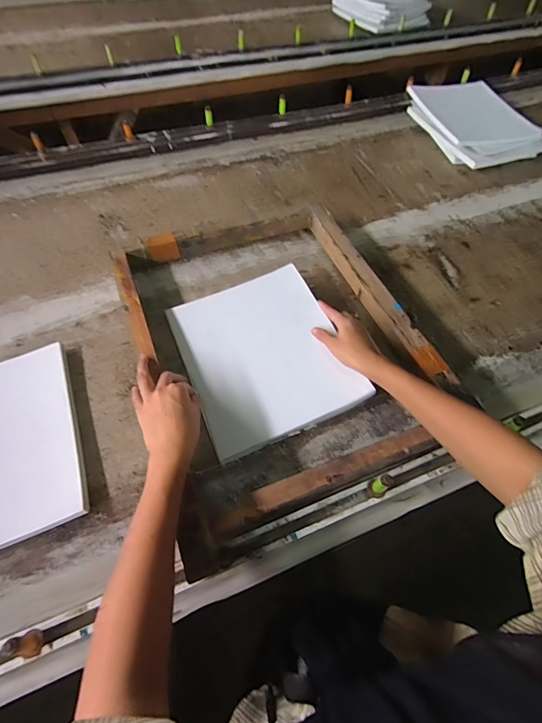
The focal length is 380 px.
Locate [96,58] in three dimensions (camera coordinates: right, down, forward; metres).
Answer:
(-0.505, -0.877, 1.095)

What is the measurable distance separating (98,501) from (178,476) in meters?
0.146

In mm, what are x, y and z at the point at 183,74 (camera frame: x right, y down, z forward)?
(-256, -839, 1103)

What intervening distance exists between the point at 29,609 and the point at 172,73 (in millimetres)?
1300

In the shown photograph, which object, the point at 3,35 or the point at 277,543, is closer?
the point at 277,543

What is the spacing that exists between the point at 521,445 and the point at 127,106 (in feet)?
4.293

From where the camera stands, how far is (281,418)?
0.517 metres

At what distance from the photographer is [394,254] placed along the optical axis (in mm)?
734

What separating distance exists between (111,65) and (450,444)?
1.268 metres

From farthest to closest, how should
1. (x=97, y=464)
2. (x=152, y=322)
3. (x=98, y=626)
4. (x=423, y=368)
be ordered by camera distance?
(x=152, y=322) > (x=423, y=368) > (x=97, y=464) > (x=98, y=626)

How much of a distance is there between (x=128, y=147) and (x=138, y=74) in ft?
1.280

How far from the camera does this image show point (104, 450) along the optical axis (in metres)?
0.500

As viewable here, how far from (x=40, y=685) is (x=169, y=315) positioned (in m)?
0.465

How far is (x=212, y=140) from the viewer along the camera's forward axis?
0.919m

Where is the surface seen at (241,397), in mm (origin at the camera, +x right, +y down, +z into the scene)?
(-42, 52, 535)

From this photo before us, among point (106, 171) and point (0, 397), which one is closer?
point (0, 397)

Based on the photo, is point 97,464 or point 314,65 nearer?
point 97,464

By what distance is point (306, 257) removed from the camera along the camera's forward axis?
2.360ft

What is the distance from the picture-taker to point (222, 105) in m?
0.909

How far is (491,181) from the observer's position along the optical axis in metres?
0.885

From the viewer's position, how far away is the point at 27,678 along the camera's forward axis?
0.367 metres

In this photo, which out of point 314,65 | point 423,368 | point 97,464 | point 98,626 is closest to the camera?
point 98,626

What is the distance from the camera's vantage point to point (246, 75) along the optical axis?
1.127 m
